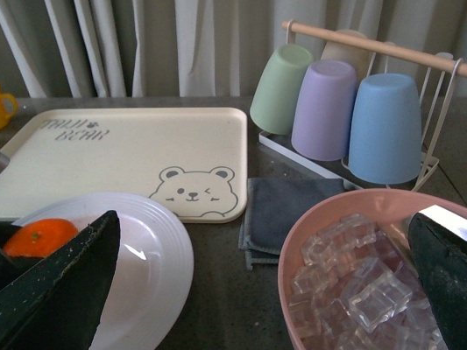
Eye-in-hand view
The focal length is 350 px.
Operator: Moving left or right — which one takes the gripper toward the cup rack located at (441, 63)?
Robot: right
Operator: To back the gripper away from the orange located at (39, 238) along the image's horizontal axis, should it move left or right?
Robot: right
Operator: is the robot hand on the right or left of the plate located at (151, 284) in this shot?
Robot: right
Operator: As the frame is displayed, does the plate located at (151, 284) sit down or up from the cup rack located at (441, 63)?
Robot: down
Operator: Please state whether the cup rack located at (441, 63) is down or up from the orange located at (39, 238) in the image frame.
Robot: up
